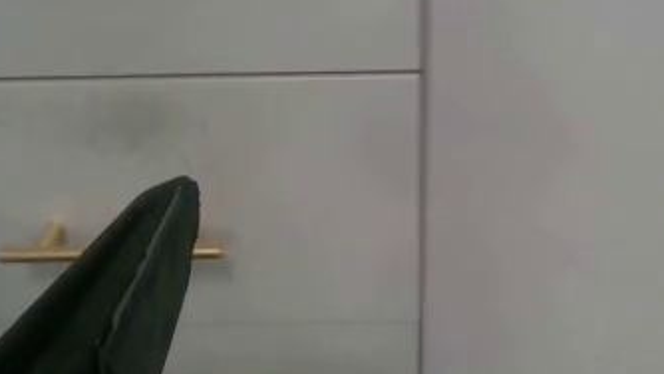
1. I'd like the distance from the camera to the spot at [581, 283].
0.455 meters
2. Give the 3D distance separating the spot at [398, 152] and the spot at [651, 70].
0.147 meters
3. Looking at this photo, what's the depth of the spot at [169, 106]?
0.378 meters
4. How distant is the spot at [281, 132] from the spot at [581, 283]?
0.245 meters
